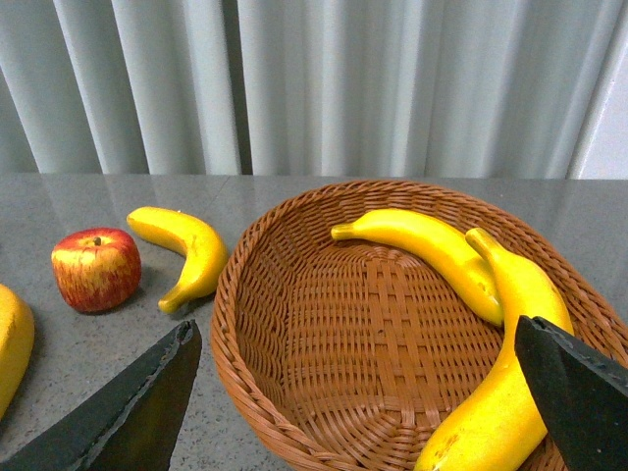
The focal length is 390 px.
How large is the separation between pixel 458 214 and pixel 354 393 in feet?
0.734

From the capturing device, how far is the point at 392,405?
9.79 inches

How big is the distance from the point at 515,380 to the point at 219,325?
171 mm

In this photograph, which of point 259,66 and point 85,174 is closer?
point 259,66

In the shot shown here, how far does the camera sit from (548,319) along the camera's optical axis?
246mm

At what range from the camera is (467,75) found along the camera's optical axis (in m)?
0.576

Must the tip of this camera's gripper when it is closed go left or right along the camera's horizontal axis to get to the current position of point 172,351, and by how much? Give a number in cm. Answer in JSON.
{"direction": "left", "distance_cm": 3.9}

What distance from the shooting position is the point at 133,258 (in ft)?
1.145

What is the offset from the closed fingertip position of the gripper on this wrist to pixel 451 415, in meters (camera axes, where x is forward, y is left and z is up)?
(0.105, -0.065, -0.071)

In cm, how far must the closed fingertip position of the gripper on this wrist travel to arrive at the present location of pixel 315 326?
21.8

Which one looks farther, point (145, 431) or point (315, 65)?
point (315, 65)

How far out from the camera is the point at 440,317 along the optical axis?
1.052 feet

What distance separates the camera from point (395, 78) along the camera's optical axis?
1.922 feet

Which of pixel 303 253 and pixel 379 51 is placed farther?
pixel 379 51

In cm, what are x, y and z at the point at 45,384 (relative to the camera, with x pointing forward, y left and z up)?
(27.8, 19.3, -10.3)

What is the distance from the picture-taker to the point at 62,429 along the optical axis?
6.4cm

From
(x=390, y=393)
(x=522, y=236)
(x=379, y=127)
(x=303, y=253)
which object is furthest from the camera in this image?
(x=379, y=127)

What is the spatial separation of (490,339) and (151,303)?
29.0 centimetres

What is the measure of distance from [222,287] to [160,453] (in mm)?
195

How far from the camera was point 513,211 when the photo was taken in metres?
0.522

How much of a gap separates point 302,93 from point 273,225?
330mm

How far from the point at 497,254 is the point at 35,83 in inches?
26.78

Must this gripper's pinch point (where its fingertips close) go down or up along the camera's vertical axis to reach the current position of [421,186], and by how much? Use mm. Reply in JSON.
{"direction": "up", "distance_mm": 79}

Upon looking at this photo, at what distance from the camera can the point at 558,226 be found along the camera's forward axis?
48.4cm

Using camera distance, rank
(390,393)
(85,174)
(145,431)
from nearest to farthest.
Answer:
(145,431)
(390,393)
(85,174)

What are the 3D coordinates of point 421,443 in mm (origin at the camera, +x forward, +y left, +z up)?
(226, -62, -118)

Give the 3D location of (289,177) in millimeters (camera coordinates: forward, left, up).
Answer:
(627, 40, 101)
